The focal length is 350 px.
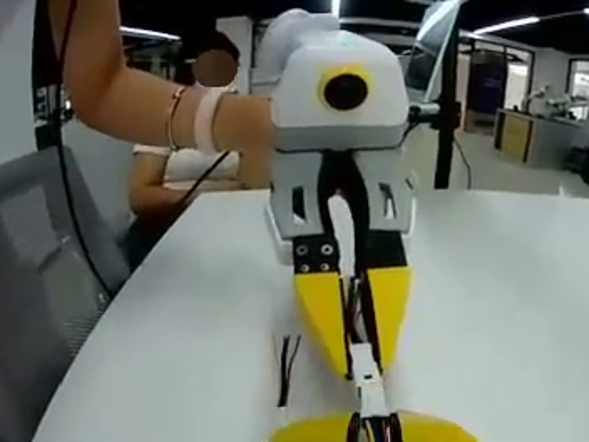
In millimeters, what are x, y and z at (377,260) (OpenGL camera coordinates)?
(39, -19, -163)

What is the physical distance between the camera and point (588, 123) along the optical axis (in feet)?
12.03

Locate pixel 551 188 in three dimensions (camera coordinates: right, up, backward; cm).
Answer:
(282.7, 44.7, -319.9)

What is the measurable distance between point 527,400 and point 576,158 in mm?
5309

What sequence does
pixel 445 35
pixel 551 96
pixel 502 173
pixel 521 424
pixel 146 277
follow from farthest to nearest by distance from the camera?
pixel 551 96, pixel 502 173, pixel 445 35, pixel 146 277, pixel 521 424

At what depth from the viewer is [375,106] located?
18.0 centimetres

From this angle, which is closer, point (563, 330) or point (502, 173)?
point (563, 330)

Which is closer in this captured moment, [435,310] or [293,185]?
[293,185]

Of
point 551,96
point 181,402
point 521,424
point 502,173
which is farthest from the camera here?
point 551,96

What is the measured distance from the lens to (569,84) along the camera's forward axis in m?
4.77

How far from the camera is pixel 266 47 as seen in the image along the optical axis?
0.638 feet

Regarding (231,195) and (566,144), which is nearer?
(231,195)

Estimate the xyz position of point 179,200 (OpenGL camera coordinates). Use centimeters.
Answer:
(-26.6, 5.2, -78.9)

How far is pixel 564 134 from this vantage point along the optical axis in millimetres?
3788

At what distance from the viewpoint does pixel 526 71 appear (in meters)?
4.98

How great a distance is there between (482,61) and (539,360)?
20.044 ft

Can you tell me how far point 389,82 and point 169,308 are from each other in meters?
0.27

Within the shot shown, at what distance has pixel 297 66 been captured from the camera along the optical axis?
174 millimetres

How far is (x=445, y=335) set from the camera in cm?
25.3

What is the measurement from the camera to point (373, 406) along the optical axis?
0.388 feet

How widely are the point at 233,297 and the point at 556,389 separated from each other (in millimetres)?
285

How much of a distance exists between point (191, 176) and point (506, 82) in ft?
19.15

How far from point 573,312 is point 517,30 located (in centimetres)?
670.5
